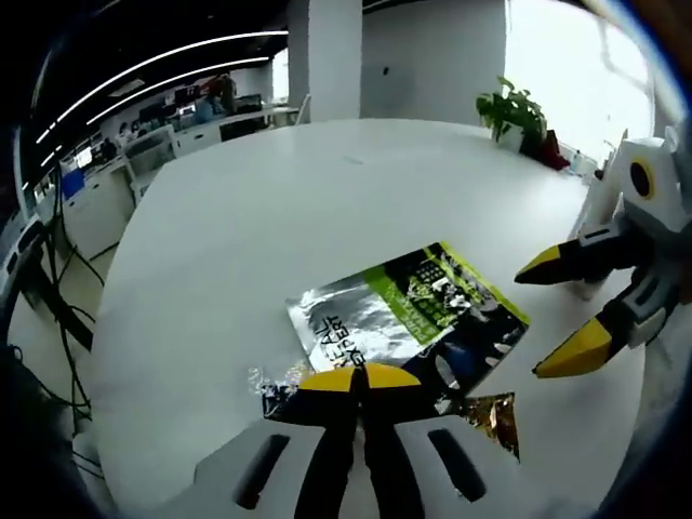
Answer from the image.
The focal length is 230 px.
pixel <536, 314> distance to camera - 15 cm
pixel <222, 92> distance to camera - 235 cm
pixel <178, 145> distance to camera - 136 cm
pixel <177, 377> distance to camera - 11 cm
pixel <441, 335> distance to camera - 14 cm
pixel <526, 189> distance to camera - 38 cm
